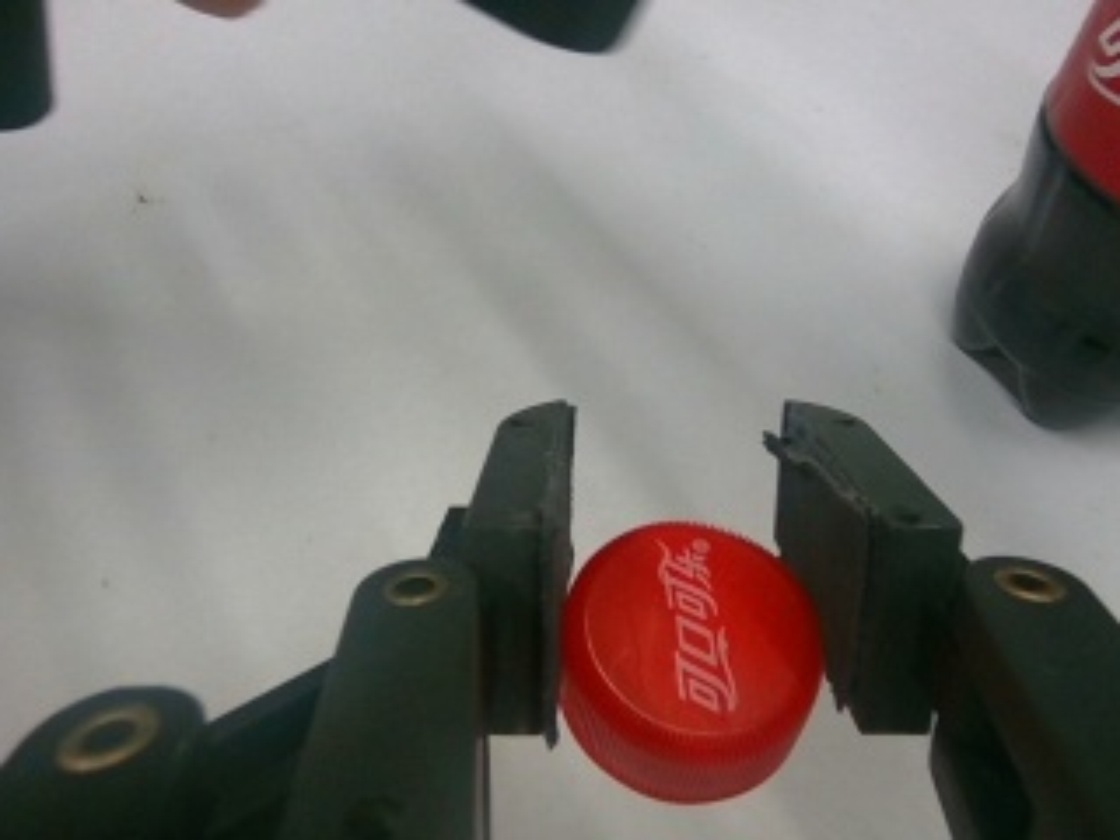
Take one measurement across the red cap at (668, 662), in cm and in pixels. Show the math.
Physical size ≈ 2.7 cm
Endpoints: (566, 658), (822, 668)
Size in pixels = √((822 - 566)² + (668 - 658)²) = 256 px
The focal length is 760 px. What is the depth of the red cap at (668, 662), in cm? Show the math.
Depth = focal length · physical size / size in pixels = 760 · 2.7 / 256 = 8.0 cm
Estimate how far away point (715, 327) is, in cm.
20.3
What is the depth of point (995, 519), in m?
0.171
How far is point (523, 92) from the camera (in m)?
0.257
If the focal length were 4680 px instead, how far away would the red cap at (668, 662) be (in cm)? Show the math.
Depth = focal length · physical size / size in pixels = 4680 · 2.7 / 256 = 49.4 cm
